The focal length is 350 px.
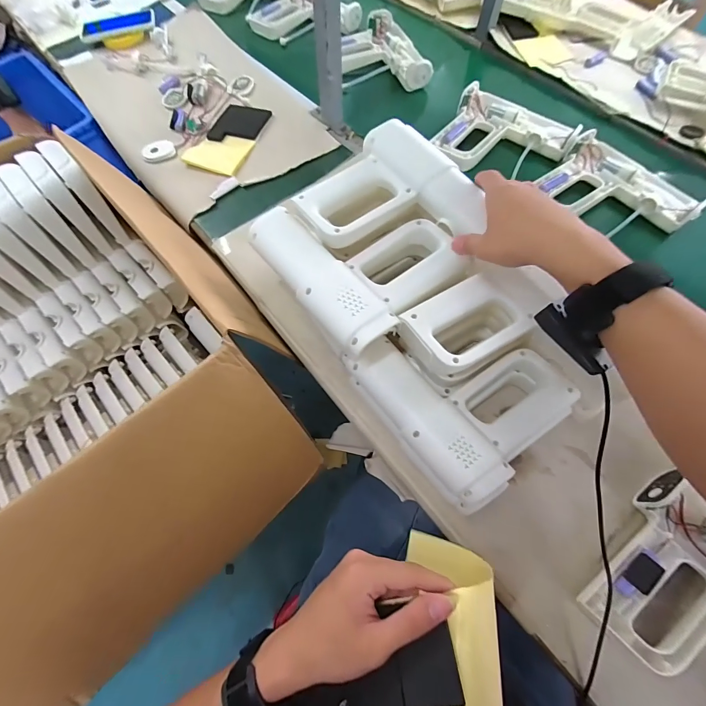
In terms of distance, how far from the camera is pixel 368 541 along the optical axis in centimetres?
55.6

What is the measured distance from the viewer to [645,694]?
31.9 cm

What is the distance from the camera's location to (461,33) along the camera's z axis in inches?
31.12

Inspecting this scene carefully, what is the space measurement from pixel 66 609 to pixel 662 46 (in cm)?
133.4

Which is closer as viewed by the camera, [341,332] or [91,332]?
[341,332]

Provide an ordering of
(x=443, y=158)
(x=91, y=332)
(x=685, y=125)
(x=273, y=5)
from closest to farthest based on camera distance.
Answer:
(x=443, y=158) → (x=91, y=332) → (x=685, y=125) → (x=273, y=5)

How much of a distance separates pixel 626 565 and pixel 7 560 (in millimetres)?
577

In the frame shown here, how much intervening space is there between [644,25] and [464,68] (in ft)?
1.147

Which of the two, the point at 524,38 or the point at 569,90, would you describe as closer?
the point at 569,90

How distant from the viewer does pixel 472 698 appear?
0.797 feet

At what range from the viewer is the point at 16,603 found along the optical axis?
0.331 m

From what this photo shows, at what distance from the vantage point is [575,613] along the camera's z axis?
1.142 ft

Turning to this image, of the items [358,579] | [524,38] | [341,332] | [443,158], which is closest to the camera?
[358,579]

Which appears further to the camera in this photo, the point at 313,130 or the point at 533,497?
the point at 313,130

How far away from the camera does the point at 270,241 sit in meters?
0.404

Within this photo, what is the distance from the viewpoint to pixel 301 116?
0.662 m

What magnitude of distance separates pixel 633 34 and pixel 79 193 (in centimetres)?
106.4

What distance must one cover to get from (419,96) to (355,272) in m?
0.601

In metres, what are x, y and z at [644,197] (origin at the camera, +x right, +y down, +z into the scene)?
(0.453, -0.241, 0.541)

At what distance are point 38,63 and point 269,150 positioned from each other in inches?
31.50

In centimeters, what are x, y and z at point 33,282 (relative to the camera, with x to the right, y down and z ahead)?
(-46.3, -10.1, 50.3)

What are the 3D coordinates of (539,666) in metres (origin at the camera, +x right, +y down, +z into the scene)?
(0.237, 0.398, 0.441)

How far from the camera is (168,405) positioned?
327mm
